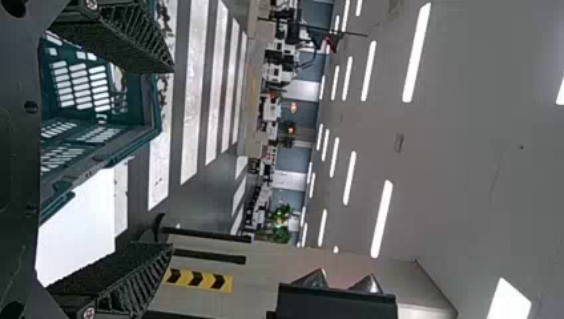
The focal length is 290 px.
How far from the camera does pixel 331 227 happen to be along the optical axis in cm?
772.4

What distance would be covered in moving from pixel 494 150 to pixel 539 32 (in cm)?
85.3

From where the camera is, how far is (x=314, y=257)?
3000mm

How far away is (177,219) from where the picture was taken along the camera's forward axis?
325.8 centimetres

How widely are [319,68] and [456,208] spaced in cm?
1092.0

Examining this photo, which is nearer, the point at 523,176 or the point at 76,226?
the point at 76,226

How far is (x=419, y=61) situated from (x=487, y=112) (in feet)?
5.577

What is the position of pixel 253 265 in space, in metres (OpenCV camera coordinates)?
(-0.271, 1.012, 2.718)

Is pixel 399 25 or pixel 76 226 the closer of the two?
pixel 76 226

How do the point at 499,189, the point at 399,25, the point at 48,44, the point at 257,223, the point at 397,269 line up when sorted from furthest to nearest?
the point at 257,223
the point at 399,25
the point at 397,269
the point at 499,189
the point at 48,44

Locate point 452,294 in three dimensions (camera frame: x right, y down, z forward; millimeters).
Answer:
(1469, 1176, 2459)

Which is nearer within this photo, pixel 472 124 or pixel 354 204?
pixel 472 124

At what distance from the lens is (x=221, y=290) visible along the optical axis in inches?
95.43

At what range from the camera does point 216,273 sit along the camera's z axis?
251.5 centimetres

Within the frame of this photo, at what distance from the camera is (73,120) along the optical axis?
0.418 meters

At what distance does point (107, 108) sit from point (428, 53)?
3.982m

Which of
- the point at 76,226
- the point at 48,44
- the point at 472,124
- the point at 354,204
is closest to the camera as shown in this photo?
the point at 48,44

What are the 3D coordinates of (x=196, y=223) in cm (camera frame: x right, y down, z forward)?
(-121.6, 93.4, 408.0)

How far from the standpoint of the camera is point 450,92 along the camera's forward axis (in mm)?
2954

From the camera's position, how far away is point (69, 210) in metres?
0.491

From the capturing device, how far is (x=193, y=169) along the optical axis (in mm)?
3594

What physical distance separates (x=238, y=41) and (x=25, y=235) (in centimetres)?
558.6

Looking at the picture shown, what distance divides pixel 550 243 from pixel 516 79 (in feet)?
3.866
